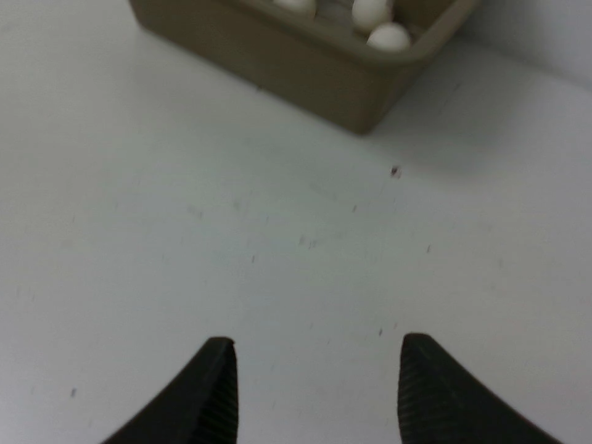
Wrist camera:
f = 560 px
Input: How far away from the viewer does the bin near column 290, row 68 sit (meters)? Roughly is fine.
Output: Approximately 0.43 m.
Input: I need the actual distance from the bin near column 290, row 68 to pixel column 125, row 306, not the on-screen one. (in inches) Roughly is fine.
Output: Estimated: 9 in.
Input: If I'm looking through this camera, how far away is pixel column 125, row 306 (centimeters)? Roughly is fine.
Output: 34 cm or so.
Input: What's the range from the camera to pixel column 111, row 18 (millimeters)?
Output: Somewhere near 524 mm.
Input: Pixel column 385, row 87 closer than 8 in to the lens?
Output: No
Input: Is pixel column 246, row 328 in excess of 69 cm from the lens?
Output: No
